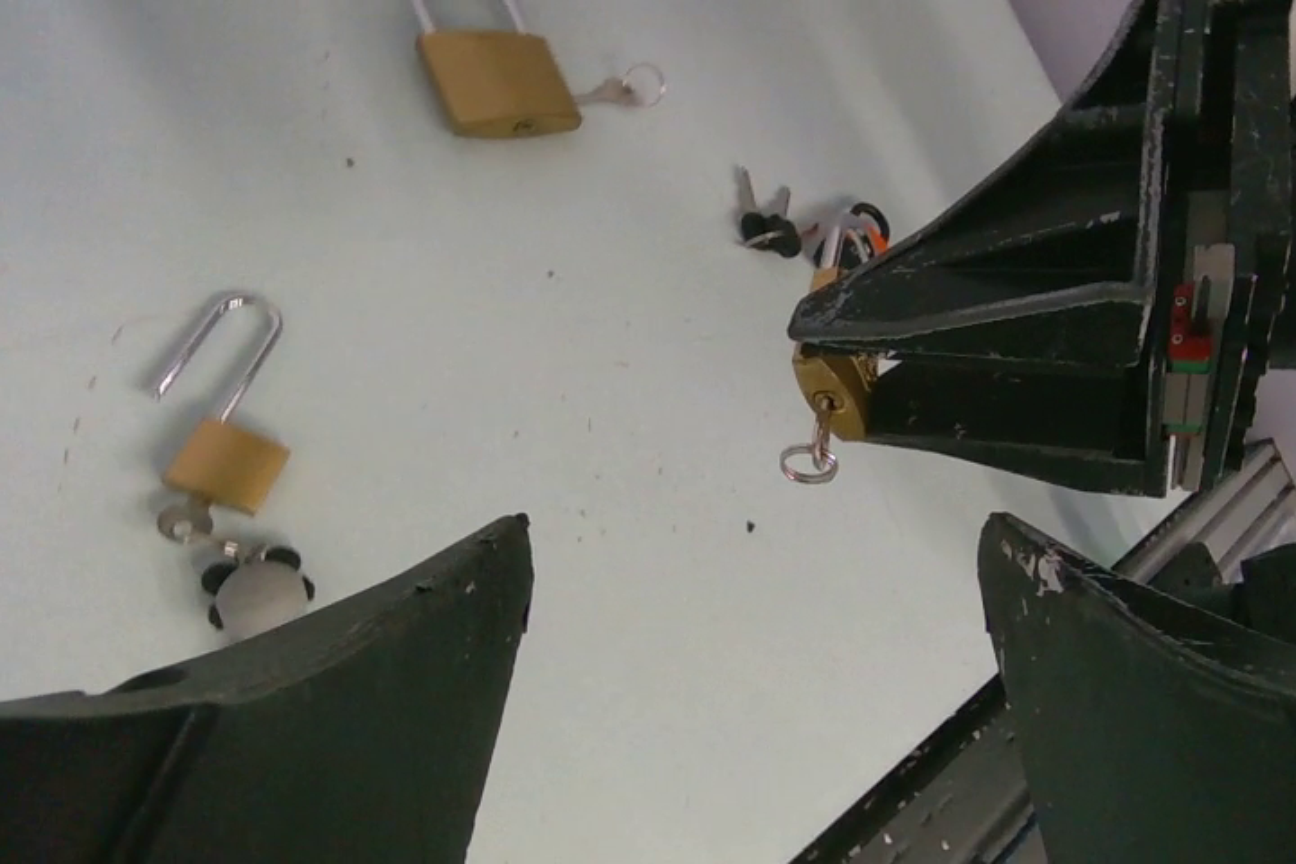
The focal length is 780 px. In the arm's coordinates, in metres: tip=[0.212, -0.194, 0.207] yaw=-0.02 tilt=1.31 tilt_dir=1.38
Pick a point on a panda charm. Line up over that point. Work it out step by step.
Panda charm: at (260, 589)
Going straight down, the gripper lands at: (491, 646)
Offset right in the picture: about -0.082 m
Offset up in the picture: about 0.011 m
Picture right, in the arm's axes = (cos(yaw), sin(yaw)) = (cos(-0.02), sin(-0.02)) = (1.000, -0.020)
Picture up, in the arm's axes = (-sin(yaw), cos(yaw)) = (0.020, 1.000)
Move = offset right * picture right + offset up * picture up = -0.082 * (1.000, -0.020) + 0.011 * (0.020, 1.000) = (-0.082, 0.013) m
Goal = tip + move = (0.212, -0.194) + (-0.082, 0.013) = (0.130, -0.181) m
Distance to move = sqrt((-0.082)^2 + 0.013^2) = 0.083 m
Already lined up (within 0.02 m)? 0.083 >= 0.02, so no
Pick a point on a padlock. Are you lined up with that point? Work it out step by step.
Padlock: at (494, 71)
Going straight down, the gripper lands at: (491, 646)
Offset right in the picture: about -0.038 m
Offset up in the picture: about 0.265 m
Picture right, in the arm's axes = (cos(yaw), sin(yaw)) = (cos(-0.02), sin(-0.02)) = (1.000, -0.020)
Picture up, in the arm's axes = (-sin(yaw), cos(yaw)) = (0.020, 1.000)
Move = offset right * picture right + offset up * picture up = -0.038 * (1.000, -0.020) + 0.265 * (0.020, 1.000) = (-0.033, 0.266) m
Goal = tip + move = (0.212, -0.194) + (-0.033, 0.266) = (0.179, 0.072) m
Distance to move = sqrt((-0.033)^2 + 0.266^2) = 0.268 m
Lined up (within 0.02 m)? 0.268 >= 0.02, so no
